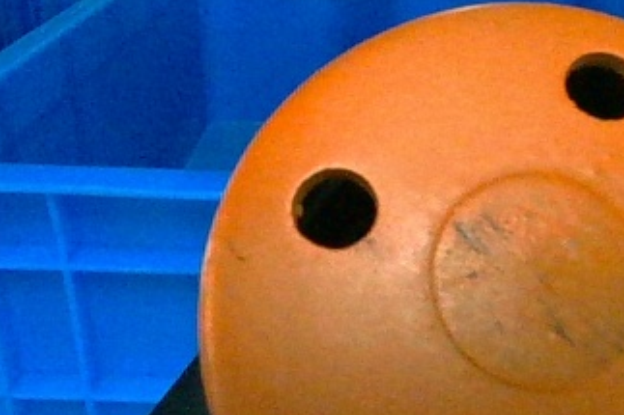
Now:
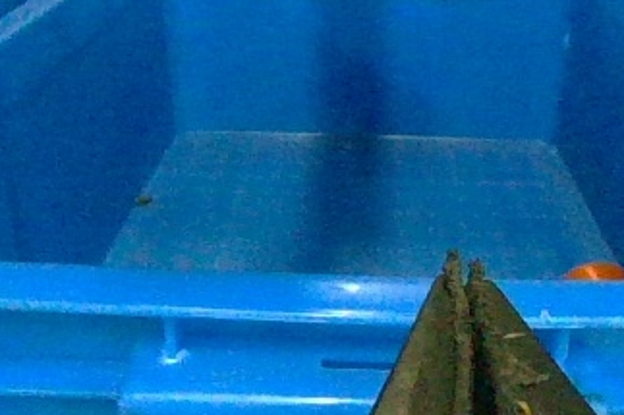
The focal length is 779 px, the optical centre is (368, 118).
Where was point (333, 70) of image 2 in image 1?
hidden
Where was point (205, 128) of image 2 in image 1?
[236, 118]
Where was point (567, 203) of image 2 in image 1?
hidden
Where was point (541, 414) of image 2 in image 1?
on the gripper
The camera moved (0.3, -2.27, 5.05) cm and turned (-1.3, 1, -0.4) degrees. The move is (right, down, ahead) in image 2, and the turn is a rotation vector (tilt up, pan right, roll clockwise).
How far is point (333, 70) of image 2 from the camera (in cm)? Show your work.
In image 1: hidden, so can't triangulate
Depth by eye ≈ 57.4 cm
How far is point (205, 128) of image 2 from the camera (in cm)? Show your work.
In image 1: (236, 118)
Lens distortion: small
Without the rotation = (236, 118) rotated by (1.3, -1, 0.4) degrees = (222, 99)
Disparity in y = 99 - 128 = -29 px
Pixels from centre = 99 - 118 = -19 px
Depth = (focal length × move down - pixels from centre × move ahead) / disparity = (779 × (-2.27) - (-19) × 5.05) / (-29) = (-1768.33 - (-95.95)) / (-29) = -1672.38 / (-29) = 57.7 cm
